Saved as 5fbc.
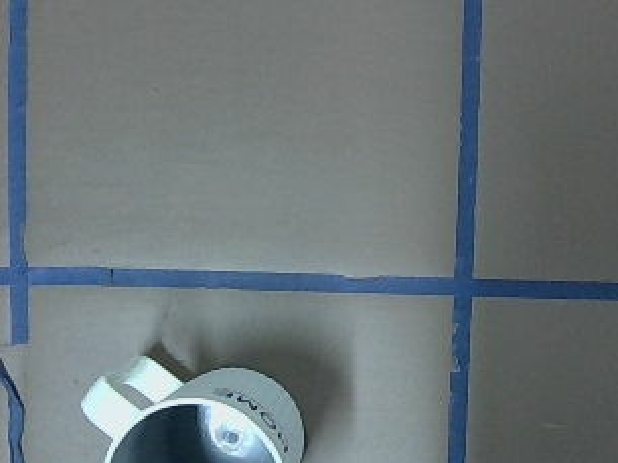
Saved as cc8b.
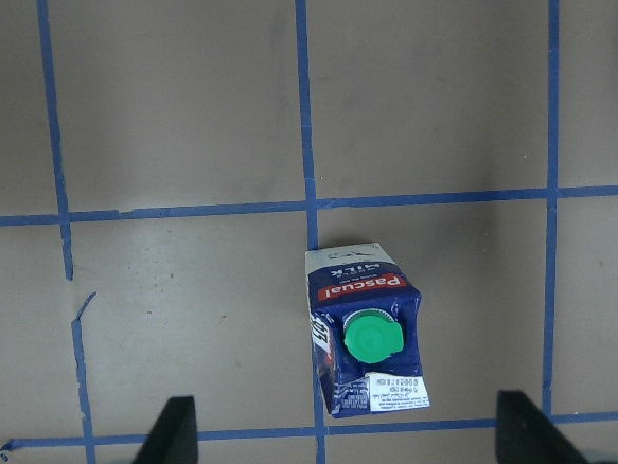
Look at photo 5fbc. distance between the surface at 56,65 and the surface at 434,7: 20.5 centimeters
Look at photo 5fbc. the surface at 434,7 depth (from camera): 49.6 centimeters
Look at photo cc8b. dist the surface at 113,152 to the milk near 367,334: 31.8 centimeters
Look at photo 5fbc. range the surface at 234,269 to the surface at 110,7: 15.5 centimeters
